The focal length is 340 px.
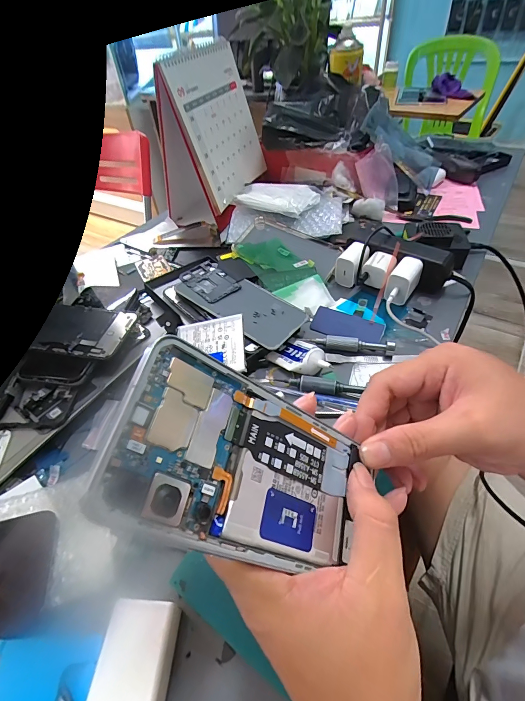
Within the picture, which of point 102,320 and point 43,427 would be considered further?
point 102,320

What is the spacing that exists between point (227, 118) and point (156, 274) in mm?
322

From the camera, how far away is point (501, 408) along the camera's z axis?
19.5 cm

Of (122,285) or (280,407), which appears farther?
(122,285)

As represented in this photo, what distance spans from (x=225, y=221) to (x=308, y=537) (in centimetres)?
51.5

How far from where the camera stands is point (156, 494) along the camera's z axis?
0.424 ft

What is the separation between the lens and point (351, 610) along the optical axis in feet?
0.491

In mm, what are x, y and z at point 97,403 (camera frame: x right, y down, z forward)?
(-167, 53, 344)

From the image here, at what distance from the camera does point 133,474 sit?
0.416ft

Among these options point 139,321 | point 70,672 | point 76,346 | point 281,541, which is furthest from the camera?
point 139,321

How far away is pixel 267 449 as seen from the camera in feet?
0.546

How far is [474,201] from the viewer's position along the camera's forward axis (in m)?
0.598

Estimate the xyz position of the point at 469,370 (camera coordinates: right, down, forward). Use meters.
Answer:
(0.129, 0.012, 0.212)

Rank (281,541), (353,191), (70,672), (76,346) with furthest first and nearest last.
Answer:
(353,191)
(76,346)
(70,672)
(281,541)

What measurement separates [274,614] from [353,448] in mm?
98

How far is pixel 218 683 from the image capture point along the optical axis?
206mm

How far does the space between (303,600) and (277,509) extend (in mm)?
38

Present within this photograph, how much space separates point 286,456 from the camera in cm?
17.2

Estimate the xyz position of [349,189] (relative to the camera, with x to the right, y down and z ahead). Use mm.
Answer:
(149, -277, 584)

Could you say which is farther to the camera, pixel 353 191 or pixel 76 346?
pixel 353 191

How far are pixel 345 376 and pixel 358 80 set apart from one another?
631 mm

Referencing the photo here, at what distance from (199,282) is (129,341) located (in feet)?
0.365

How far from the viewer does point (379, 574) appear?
0.157 meters
